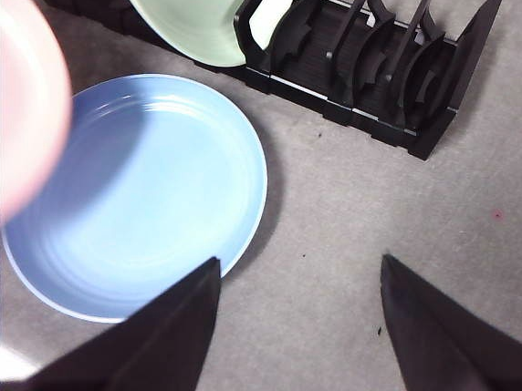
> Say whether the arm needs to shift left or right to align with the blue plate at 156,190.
Left
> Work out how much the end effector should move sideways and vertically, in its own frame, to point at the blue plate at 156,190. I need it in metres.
0.116 m left / 0.064 m down
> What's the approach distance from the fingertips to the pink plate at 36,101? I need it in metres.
0.186 m
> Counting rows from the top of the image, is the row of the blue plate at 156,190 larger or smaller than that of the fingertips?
Smaller
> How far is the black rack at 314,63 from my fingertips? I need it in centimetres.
28.9 cm
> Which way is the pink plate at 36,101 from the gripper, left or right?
Left
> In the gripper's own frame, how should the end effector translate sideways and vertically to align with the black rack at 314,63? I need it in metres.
0.015 m right / 0.027 m up
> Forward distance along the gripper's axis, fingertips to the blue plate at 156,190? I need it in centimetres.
20.5 cm
